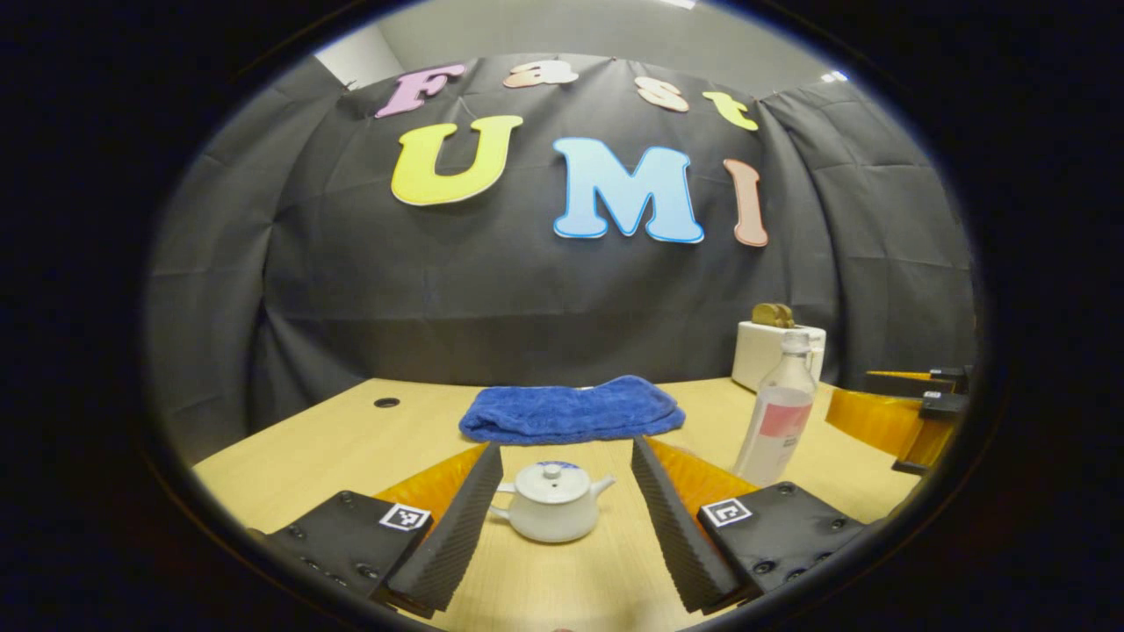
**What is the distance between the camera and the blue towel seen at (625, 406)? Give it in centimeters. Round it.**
46

